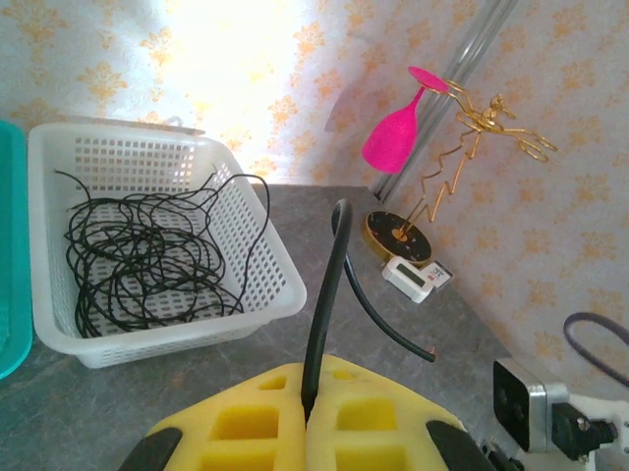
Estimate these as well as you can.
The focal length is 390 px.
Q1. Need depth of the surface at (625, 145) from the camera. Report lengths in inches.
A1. 23.0 inches

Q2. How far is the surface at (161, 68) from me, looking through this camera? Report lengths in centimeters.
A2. 54.1 centimeters

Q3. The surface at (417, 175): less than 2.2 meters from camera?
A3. yes

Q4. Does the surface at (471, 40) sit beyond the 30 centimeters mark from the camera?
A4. yes

